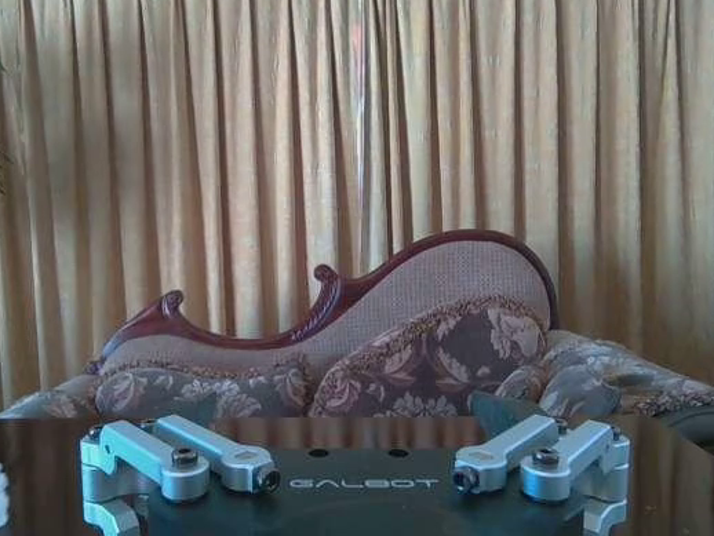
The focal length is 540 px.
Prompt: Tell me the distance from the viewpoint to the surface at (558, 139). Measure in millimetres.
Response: 2480

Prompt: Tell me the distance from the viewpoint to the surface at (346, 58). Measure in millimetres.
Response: 2435

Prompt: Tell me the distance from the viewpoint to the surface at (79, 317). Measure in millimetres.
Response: 2532

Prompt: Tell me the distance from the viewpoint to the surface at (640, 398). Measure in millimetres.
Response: 1124

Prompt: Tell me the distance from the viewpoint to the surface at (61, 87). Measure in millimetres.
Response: 2452

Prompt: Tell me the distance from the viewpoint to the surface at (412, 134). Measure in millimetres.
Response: 2484

